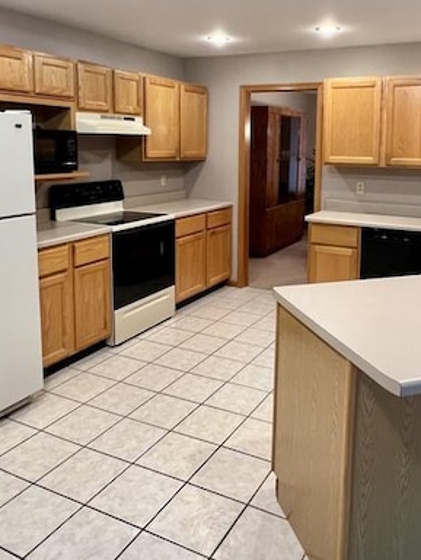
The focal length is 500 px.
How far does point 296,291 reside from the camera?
1951 millimetres

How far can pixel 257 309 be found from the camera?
456 centimetres

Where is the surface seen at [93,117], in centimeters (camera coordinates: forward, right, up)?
(355, -84, 121)

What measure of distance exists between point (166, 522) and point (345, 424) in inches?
38.0

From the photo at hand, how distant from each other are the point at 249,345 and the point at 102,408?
1.20m

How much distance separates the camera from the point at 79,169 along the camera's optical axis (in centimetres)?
395

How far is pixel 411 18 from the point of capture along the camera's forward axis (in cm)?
307

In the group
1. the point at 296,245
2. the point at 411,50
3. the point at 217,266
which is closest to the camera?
the point at 411,50

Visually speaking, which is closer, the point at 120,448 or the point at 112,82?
the point at 120,448

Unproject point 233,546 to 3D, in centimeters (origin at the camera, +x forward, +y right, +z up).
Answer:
(200, 10, -94)

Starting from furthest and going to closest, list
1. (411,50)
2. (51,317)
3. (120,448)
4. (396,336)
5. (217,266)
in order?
1. (217,266)
2. (411,50)
3. (51,317)
4. (120,448)
5. (396,336)

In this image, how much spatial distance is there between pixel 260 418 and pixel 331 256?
1825mm

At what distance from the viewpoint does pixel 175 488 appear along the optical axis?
232 cm

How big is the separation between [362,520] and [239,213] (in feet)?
12.3

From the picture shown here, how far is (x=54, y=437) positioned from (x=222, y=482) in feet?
3.02

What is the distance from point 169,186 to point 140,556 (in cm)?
369

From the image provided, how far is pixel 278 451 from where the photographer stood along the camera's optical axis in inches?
85.9

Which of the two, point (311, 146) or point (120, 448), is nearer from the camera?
point (120, 448)

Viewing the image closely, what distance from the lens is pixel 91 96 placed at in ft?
11.5

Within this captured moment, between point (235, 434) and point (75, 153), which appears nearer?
point (235, 434)

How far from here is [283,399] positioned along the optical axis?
2.07m

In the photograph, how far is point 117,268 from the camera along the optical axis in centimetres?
365

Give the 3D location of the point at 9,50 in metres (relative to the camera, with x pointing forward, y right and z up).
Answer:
(2.85, -1.18, 1.37)
